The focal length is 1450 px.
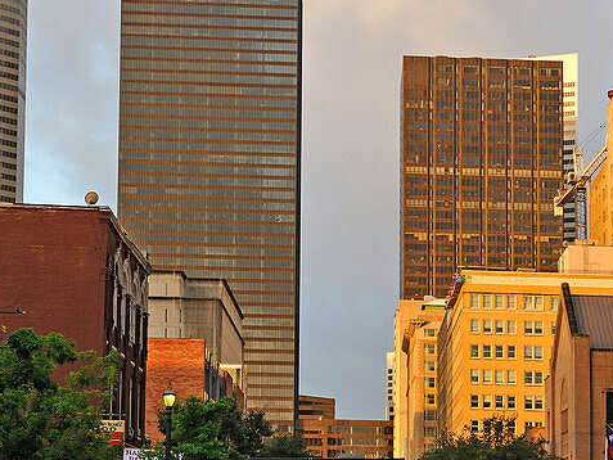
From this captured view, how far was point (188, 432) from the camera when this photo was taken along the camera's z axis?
69887mm

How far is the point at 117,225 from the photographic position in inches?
2851

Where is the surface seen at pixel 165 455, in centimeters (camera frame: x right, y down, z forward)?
(-564, 907, 5916)

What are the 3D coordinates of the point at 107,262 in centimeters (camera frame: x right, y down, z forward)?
(-918, 152, 6842)

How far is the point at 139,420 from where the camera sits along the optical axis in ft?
259

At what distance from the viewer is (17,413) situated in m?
36.2

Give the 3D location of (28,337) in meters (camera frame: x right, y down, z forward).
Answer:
(-5.58, 2.17, 29.99)

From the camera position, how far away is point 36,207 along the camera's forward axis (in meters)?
67.2

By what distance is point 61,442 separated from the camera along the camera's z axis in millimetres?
36121

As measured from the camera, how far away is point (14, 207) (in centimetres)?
6797

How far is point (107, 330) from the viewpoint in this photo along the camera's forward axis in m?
68.1

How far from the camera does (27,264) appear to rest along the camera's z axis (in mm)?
67356
